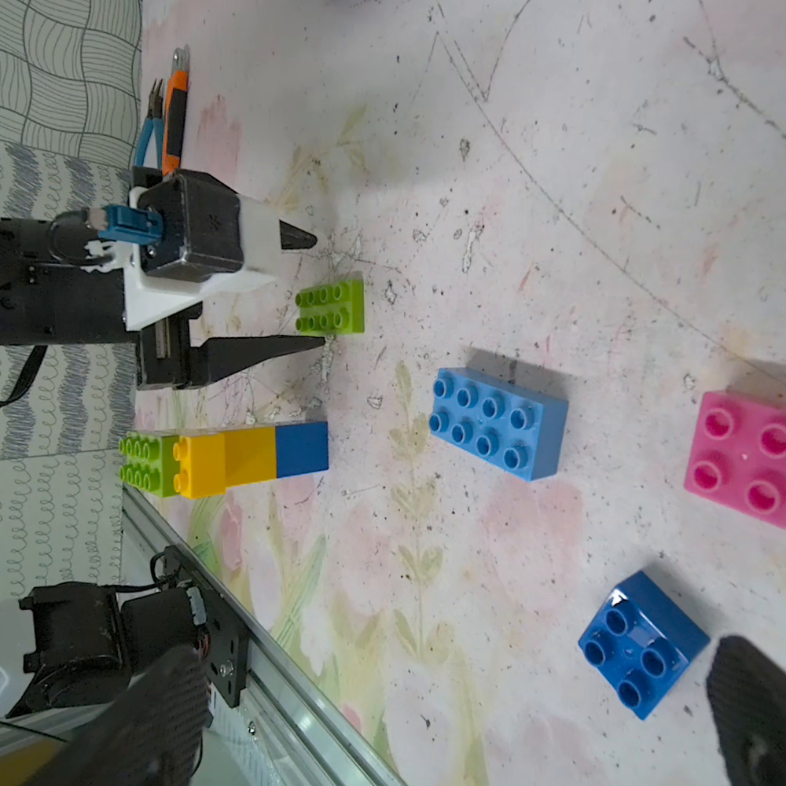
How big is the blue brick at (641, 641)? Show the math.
Actual span: about 3.6 cm
Opposite edges: (605, 678), (677, 606)
Span in the image = sqrt((677 - 605)^2 + (678 - 606)^2) = 102 px
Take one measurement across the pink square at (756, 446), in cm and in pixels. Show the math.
Actual span: about 3.2 cm
Opposite edges: (741, 512), (767, 405)
Span in the image = sqrt((767 - 741)^2 + (512 - 405)^2) = 110 px
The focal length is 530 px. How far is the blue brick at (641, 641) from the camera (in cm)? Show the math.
Distance from the camera = focal length * actual span / span in the image = 530 * 3.6 / 102 = 18.7 cm
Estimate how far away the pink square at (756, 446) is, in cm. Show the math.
Distance from the camera = focal length * actual span / span in the image = 530 * 3.2 / 110 = 15.4 cm
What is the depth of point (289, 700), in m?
0.41
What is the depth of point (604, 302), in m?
0.22
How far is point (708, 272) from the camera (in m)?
0.19
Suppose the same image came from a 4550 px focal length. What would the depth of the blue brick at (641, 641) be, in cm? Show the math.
Distance from the camera = focal length * actual span / span in the image = 4550 * 3.6 / 102 = 160.6 cm
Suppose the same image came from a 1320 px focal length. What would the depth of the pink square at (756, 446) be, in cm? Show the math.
Distance from the camera = focal length * actual span / span in the image = 1320 * 3.2 / 110 = 38.4 cm
